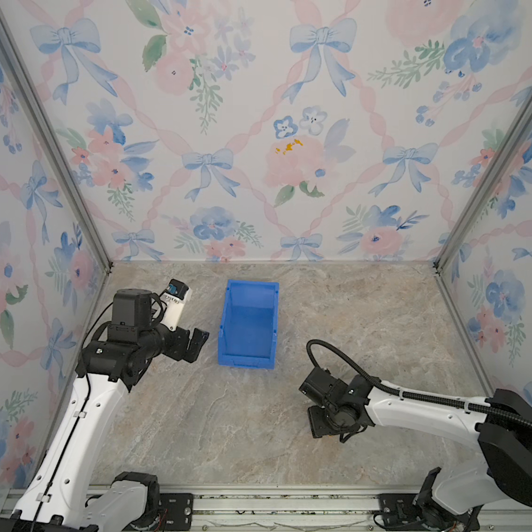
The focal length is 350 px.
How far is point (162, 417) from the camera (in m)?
0.891
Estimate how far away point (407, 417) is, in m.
0.545
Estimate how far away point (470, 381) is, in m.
0.955
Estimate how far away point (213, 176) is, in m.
1.011
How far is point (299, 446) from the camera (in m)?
0.845
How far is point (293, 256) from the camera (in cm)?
124.8
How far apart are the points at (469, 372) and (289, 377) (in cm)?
49.8
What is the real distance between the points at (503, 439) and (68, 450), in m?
0.537
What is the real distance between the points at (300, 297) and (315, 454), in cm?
48.2
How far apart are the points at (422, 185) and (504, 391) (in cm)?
73.8
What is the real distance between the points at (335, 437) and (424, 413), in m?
0.379
